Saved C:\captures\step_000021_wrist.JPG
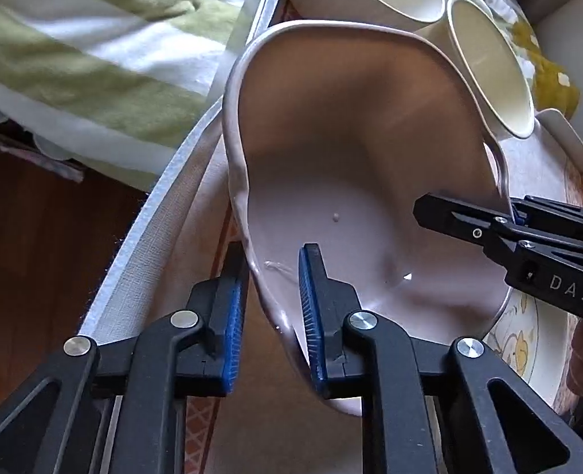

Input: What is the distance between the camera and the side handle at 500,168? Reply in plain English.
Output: I'd say 17.2 cm.
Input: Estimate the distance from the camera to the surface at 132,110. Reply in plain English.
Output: 36.3 cm from the camera.
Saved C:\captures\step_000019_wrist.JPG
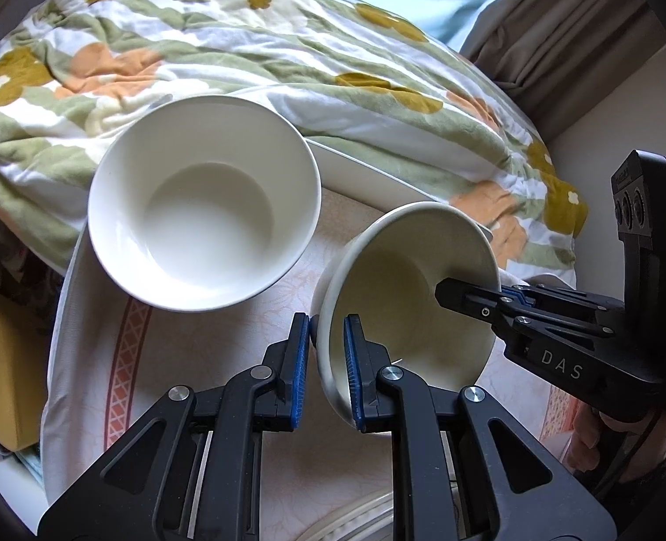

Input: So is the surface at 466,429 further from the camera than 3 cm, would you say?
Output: Yes.
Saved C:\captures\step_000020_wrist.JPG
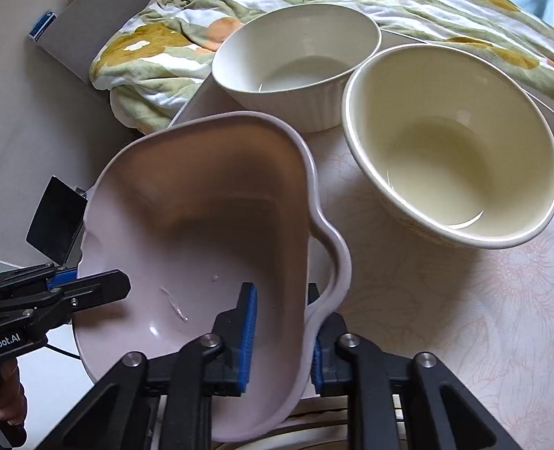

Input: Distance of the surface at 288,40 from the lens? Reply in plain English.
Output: 18.5 cm from the camera.
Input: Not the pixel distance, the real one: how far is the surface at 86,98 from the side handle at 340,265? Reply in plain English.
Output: roughly 106.8 cm
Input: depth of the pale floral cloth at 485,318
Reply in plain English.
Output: Close to 10.1 cm.
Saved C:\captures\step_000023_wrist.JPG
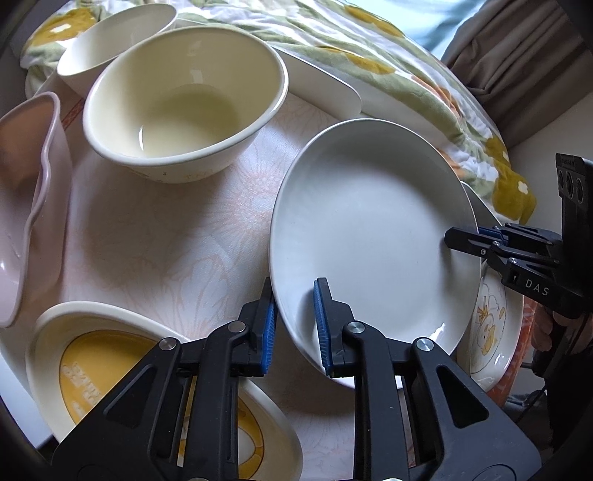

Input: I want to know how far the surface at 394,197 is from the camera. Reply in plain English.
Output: About 16.4 cm.
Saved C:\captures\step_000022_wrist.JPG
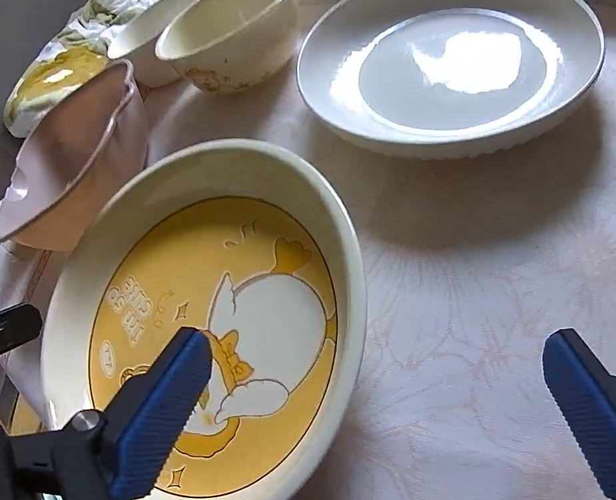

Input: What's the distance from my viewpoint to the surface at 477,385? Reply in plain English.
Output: Depth: 14.0 cm.
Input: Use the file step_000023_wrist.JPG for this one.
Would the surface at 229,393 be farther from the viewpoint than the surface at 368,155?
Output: No.
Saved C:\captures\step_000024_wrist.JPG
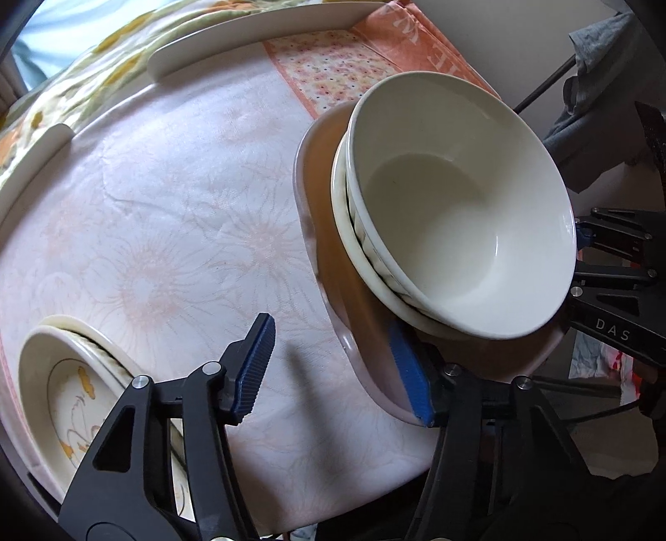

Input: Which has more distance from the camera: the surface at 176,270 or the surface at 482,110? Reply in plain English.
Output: The surface at 176,270, by depth.
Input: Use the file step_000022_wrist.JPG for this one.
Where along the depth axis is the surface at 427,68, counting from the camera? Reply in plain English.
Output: Maybe 22.4 cm.
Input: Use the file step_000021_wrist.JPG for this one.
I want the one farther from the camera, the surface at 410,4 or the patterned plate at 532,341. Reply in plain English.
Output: I think the patterned plate at 532,341.
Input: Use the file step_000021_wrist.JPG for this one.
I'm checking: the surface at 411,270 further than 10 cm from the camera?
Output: Yes.
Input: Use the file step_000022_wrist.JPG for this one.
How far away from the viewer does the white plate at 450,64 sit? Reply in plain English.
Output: About 21.9 cm.
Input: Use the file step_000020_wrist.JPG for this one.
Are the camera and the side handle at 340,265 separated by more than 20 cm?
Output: No.
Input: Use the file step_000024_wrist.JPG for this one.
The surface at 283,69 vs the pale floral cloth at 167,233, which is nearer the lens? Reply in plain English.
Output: the pale floral cloth at 167,233
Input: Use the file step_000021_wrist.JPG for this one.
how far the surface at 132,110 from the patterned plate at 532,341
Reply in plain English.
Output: My estimate is 48.5 cm.
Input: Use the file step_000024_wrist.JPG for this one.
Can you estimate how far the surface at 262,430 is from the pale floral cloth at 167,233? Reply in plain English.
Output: About 14.6 cm.
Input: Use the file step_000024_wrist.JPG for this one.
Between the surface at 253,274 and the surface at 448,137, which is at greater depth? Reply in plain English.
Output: Farther: the surface at 253,274
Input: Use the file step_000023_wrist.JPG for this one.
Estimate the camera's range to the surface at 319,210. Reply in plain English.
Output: The depth is 13.7 cm.
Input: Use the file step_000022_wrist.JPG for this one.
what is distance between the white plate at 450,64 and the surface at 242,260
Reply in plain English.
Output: About 16.8 cm apart.
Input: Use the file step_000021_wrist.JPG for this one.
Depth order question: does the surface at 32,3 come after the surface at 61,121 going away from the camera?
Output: No.
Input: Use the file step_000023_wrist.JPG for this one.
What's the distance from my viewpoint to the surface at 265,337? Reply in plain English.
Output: Depth: 7.5 cm.
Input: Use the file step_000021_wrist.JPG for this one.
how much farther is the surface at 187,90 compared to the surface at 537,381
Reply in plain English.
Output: Estimated 12.4 cm.
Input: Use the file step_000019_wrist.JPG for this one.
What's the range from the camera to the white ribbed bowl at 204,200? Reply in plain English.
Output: 15.8 cm, roughly.
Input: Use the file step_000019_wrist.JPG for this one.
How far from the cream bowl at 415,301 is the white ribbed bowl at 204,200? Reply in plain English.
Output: Straight line: 15.1 cm.
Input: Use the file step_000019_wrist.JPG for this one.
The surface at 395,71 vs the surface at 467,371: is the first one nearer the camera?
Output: No.
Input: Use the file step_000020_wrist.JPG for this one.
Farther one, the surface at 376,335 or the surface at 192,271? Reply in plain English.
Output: Probably the surface at 192,271.
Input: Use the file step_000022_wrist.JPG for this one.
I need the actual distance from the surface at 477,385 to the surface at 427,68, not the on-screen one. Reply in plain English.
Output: My estimate is 18.4 cm.
